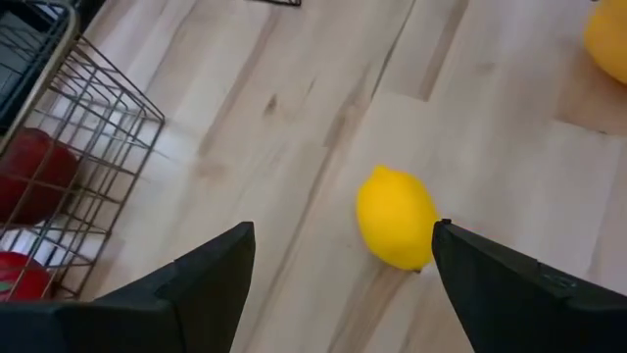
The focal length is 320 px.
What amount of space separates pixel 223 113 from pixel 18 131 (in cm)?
14.8

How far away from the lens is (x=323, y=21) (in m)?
0.302

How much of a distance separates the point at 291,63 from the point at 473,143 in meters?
0.173

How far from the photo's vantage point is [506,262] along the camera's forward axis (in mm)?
73

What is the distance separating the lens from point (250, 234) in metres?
0.102

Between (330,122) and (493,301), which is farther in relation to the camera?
(330,122)

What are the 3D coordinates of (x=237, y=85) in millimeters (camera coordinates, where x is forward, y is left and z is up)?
(302, 75, 90)

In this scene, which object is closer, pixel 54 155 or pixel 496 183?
pixel 496 183

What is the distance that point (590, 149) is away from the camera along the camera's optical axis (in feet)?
0.717

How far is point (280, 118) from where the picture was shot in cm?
28.1

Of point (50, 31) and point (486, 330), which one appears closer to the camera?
point (486, 330)

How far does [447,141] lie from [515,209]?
67 mm

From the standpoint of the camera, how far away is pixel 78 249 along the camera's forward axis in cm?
28.8

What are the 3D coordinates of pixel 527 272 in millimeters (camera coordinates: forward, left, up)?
(69, -46, -20)

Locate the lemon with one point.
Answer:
(396, 218)

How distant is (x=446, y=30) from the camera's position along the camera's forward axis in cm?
27.0

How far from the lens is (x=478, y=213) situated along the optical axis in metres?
0.223

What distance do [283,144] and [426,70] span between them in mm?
135
